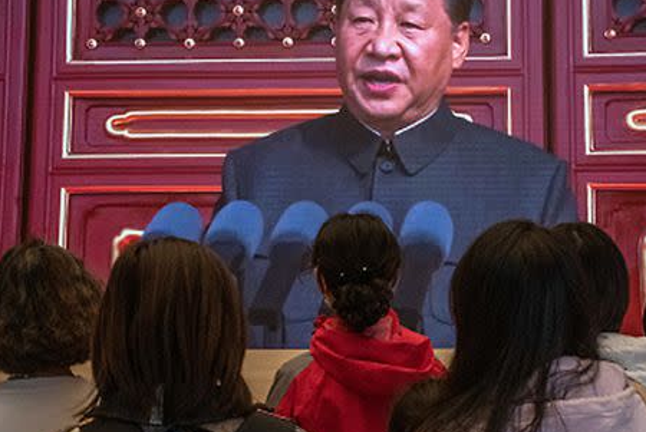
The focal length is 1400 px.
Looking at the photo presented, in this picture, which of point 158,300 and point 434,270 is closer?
point 158,300

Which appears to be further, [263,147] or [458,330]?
[263,147]

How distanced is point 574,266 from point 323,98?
163 inches

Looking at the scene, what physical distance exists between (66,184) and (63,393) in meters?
3.67

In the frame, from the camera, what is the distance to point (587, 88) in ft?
19.3

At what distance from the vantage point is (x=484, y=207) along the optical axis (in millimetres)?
5825

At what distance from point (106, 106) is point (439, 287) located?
1622mm

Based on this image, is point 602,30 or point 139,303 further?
point 602,30

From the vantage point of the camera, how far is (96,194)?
19.6ft

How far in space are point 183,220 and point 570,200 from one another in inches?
64.3

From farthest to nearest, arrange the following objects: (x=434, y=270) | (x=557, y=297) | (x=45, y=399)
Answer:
(x=434, y=270)
(x=45, y=399)
(x=557, y=297)

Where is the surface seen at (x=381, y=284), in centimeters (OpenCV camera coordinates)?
(11, 13, 271)

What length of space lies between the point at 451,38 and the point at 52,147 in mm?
1758

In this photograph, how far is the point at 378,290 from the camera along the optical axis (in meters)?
2.71

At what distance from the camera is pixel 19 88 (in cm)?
603

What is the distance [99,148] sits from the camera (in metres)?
6.00

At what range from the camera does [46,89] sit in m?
6.02

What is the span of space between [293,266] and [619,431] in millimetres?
4003

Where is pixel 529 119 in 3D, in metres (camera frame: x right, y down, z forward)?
(0.87, -0.41, 5.89)

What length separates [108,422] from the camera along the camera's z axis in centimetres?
190

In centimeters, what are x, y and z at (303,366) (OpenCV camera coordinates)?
(-4, 31, 292)

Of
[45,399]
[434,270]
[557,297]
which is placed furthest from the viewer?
[434,270]

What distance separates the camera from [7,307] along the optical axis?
2.39 m
